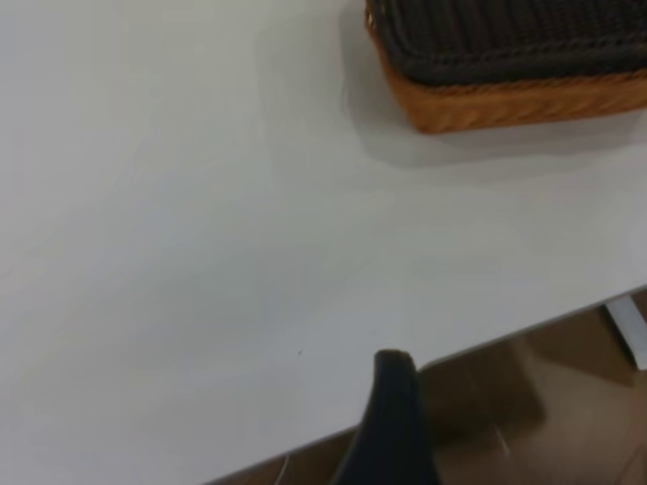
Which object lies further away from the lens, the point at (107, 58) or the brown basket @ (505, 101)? The point at (107, 58).
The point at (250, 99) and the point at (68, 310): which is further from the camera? The point at (250, 99).
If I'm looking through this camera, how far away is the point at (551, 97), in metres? 0.508 m.
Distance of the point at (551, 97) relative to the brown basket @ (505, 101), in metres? 0.039 m.
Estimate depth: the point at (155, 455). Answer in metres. 0.451 m.
